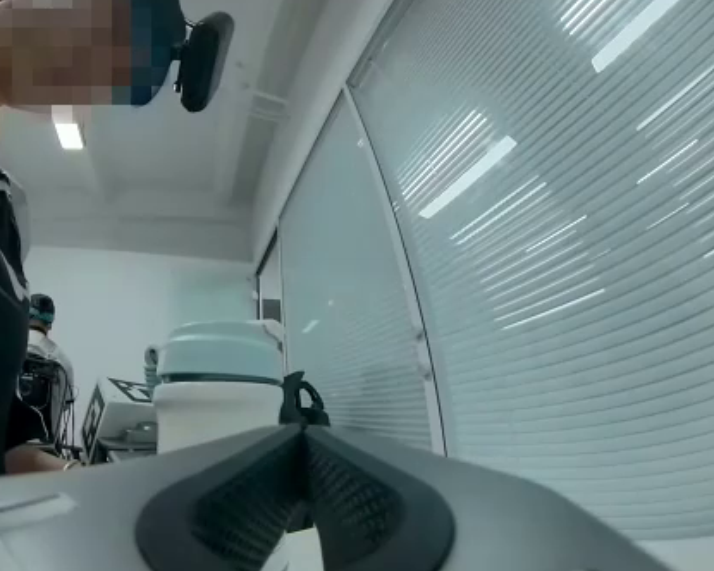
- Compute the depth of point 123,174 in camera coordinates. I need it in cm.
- About 215.5 cm
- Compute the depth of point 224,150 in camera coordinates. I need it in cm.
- About 234.4 cm
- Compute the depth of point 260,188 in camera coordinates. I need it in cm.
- About 277.3 cm
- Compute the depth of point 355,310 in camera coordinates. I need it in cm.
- About 96.1 cm
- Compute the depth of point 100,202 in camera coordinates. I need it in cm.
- About 208.0 cm
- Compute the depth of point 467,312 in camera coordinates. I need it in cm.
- About 58.4 cm
